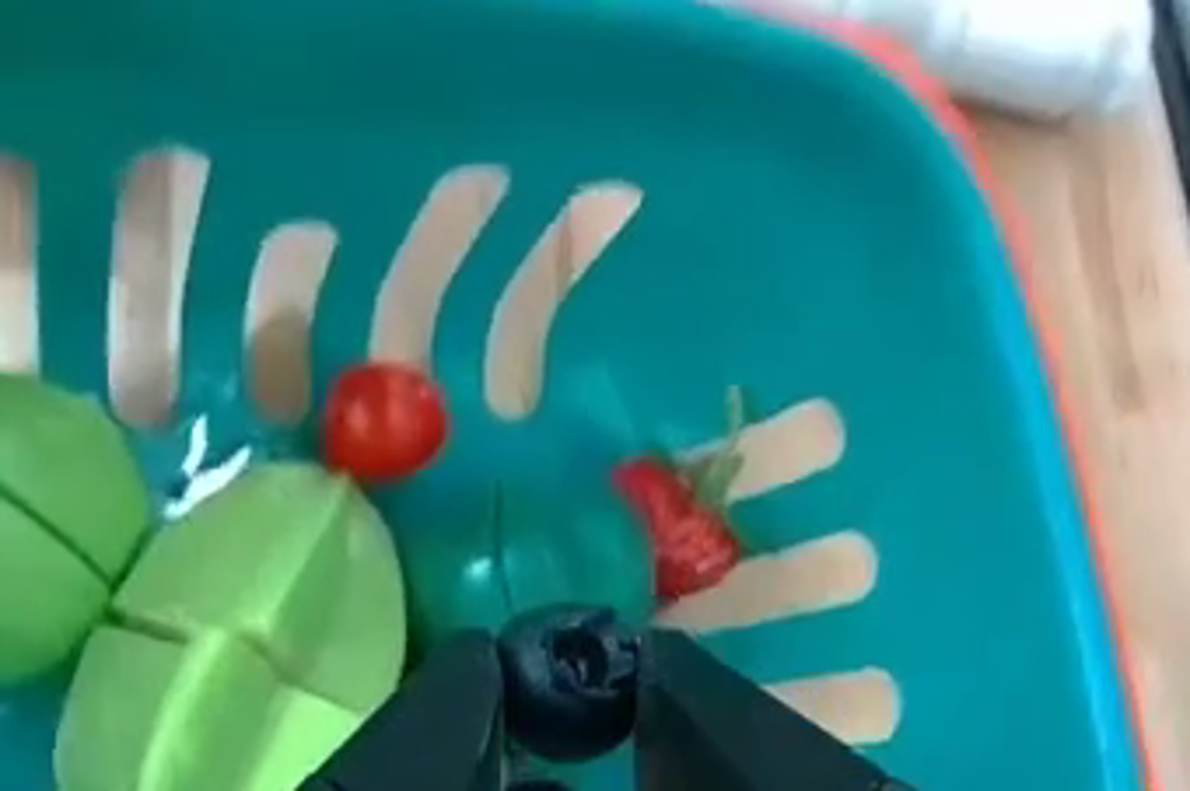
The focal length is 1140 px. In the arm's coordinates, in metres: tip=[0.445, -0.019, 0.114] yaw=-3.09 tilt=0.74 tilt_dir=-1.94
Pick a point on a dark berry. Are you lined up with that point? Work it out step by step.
Dark berry: pixel (572, 666)
Spot straight below the gripper: (584, 690)
Offset right in the image: about -0.004 m
Offset up in the image: about 0.001 m
Image right, in the arm's axes = (cos(yaw), sin(yaw)) = (cos(-3.09), sin(-3.09)) = (-0.999, -0.052)
Image up, in the arm's axes = (-sin(yaw), cos(yaw)) = (0.052, -0.999)
Move = offset right * image right + offset up * image up = -0.004 * (-0.999, -0.052) + 0.001 * (0.052, -0.999) = (0.004, -0.001) m
Goal = tip + move = (0.445, -0.019) + (0.004, -0.001) = (0.449, -0.020) m
Length of the move = sqrt(0.004^2 + (-0.001)^2) = 0.004 m
Lined up (within 0.02 m)? 0.004 < 0.02, so yes
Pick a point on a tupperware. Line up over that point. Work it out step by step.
Tupperware: pixel (1034, 379)
Spot straight below the gripper: (584, 690)
Offset right in the image: about 0.101 m
Offset up in the image: about 0.061 m
Image right, in the arm's axes = (cos(yaw), sin(yaw)) = (cos(-3.09), sin(-3.09)) = (-0.999, -0.052)
Image up, in the arm's axes = (-sin(yaw), cos(yaw)) = (0.052, -0.999)
Move = offset right * image right + offset up * image up = 0.101 * (-0.999, -0.052) + 0.061 * (0.052, -0.999) = (-0.098, -0.066) m
Goal = tip + move = (0.445, -0.019) + (-0.098, -0.066) = (0.347, -0.085) m
Length of the move = sqrt((-0.098)^2 + (-0.066)^2) = 0.118 m
Lined up before the move (within 0.02 m)? 0.118 >= 0.02, so no
